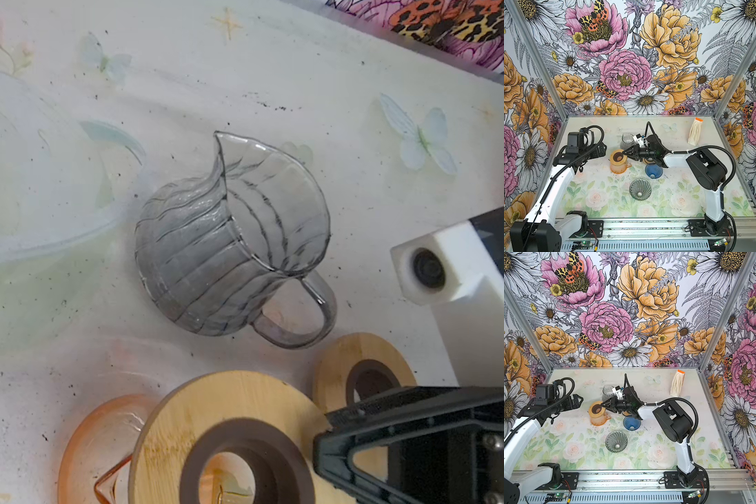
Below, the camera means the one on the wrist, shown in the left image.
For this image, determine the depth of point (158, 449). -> 191 mm.
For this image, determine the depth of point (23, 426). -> 244 mm.
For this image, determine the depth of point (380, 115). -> 572 mm.
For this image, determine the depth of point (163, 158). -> 376 mm.
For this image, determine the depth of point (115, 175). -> 341 mm.
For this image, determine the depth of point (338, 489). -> 211 mm.
